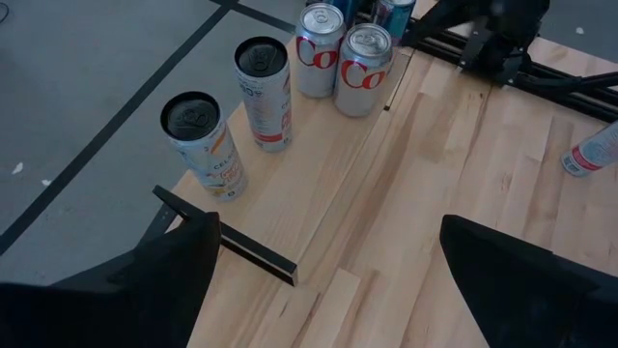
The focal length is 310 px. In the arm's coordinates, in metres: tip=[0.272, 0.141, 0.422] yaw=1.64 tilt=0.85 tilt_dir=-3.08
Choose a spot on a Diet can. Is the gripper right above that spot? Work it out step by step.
Diet can: pixel (365, 53)
Where the gripper would land: (317, 321)
Error right in the image: about 0.055 m
Error up in the image: about 0.269 m
Image right, in the arm's axes = (cos(yaw), sin(yaw)) = (cos(1.64), sin(1.64)) = (-0.069, 0.998)
Image up, in the arm's axes = (-sin(yaw), cos(yaw)) = (-0.998, -0.069)
Move = error right * image right + error up * image up = 0.055 * (-0.069, 0.998) + 0.269 * (-0.998, -0.069) = (-0.272, 0.036) m
Target = tip + move = (0.272, 0.141) + (-0.272, 0.036) = (0.000, 0.177) m
Distance to move = sqrt((-0.272)^2 + 0.036^2) = 0.274 m
Lined up (within 0.02 m)? 0.274 >= 0.02, so no
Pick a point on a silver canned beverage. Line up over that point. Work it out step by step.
Silver canned beverage: pixel (321, 28)
Where the gripper would land: (317, 321)
Error right in the image: about 0.002 m
Error up in the image: about 0.305 m
Image right, in the arm's axes = (cos(yaw), sin(yaw)) = (cos(1.64), sin(1.64)) = (-0.069, 0.998)
Image up, in the arm's axes = (-sin(yaw), cos(yaw)) = (-0.998, -0.069)
Move = error right * image right + error up * image up = 0.002 * (-0.069, 0.998) + 0.305 * (-0.998, -0.069) = (-0.305, -0.019) m
Target = tip + move = (0.272, 0.141) + (-0.305, -0.019) = (-0.033, 0.122) m
Distance to move = sqrt((-0.305)^2 + (-0.019)^2) = 0.306 m
Lined up already (within 0.02 m)? 0.306 >= 0.02, so no
